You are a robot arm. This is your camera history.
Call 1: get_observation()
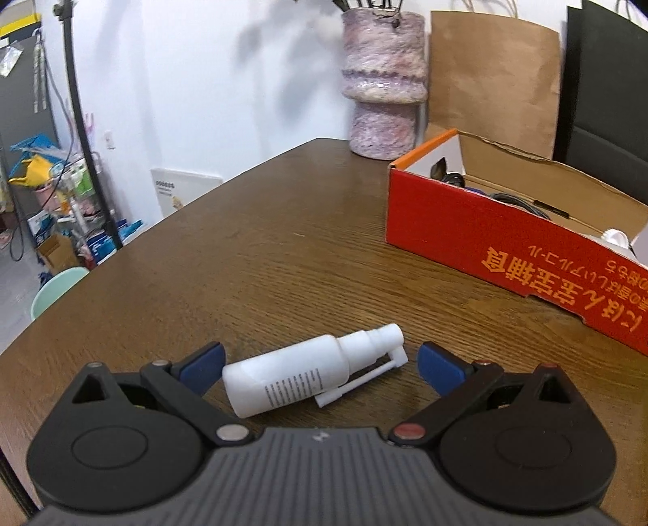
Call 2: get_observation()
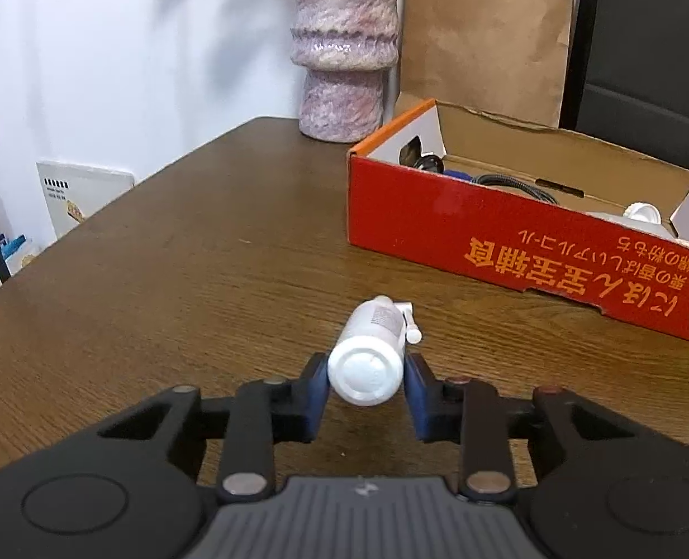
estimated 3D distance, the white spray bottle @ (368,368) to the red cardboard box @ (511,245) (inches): 6.4
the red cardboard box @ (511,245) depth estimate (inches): 9.9
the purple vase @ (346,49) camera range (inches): 16.5
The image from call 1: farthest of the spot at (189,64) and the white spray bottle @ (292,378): spot at (189,64)
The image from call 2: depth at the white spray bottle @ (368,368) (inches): 5.3
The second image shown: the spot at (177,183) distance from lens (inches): 15.8
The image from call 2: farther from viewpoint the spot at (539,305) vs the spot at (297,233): spot at (297,233)
